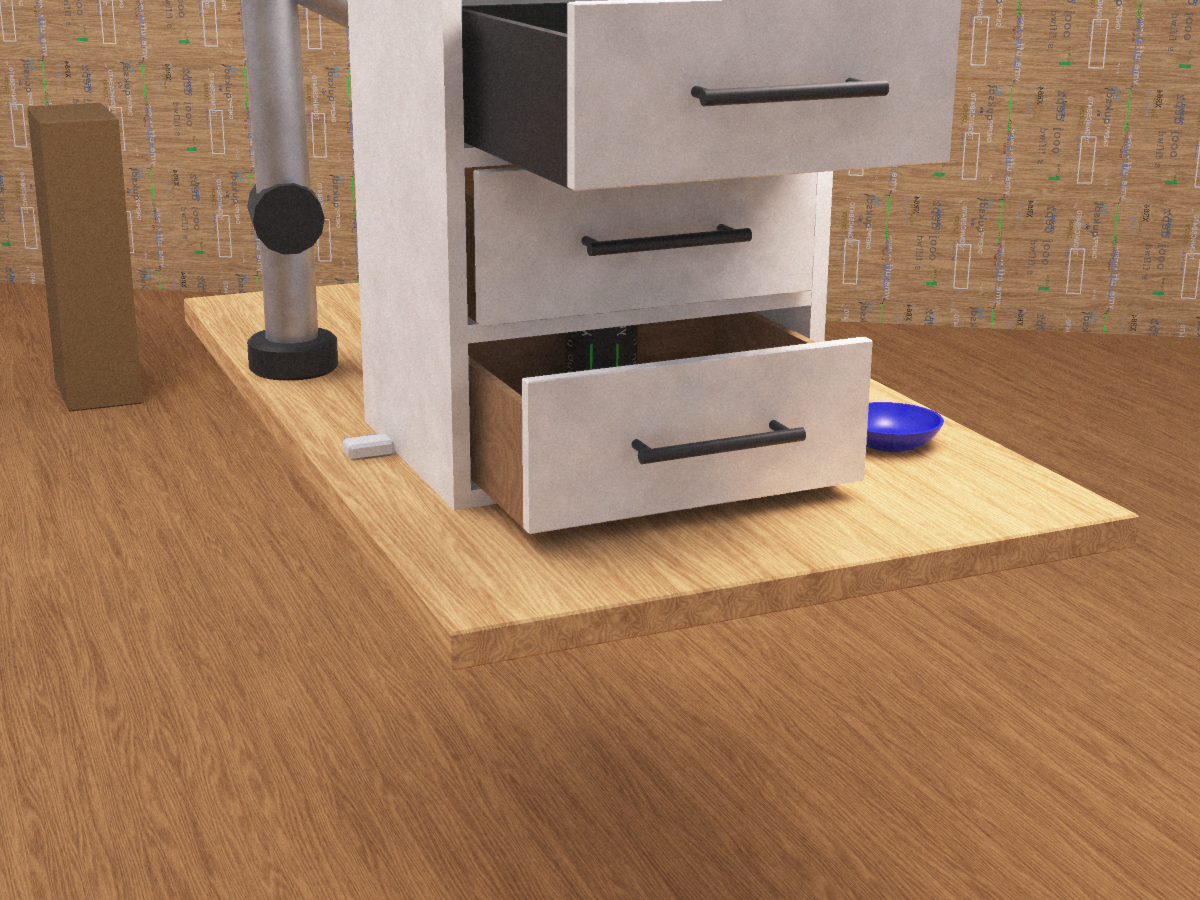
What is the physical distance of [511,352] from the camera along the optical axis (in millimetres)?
1561

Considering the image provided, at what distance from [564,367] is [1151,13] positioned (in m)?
3.01

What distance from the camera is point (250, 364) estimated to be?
177.6 cm

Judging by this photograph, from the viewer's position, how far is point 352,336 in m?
1.92

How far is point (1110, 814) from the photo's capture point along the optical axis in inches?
85.63

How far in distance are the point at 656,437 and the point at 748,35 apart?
328mm

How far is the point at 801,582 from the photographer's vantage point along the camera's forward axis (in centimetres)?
130.5

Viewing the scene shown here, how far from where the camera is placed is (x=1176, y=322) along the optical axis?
4.30 meters

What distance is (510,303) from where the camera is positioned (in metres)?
1.37

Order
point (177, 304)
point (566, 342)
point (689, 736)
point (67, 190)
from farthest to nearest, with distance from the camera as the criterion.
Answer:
point (177, 304)
point (67, 190)
point (689, 736)
point (566, 342)

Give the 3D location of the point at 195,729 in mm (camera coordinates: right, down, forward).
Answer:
(-557, 385, 2368)

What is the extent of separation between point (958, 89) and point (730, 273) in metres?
2.96

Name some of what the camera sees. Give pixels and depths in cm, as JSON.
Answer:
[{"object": "charger", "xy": [368, 446], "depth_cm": 153.2}]

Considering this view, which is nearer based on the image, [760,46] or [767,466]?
[760,46]

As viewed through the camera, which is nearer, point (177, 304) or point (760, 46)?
point (760, 46)

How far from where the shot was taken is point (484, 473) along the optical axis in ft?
4.63

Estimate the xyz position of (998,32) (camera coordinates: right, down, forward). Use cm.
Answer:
(96.1, -100.7, 414.5)

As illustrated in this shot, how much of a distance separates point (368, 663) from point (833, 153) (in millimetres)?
1521
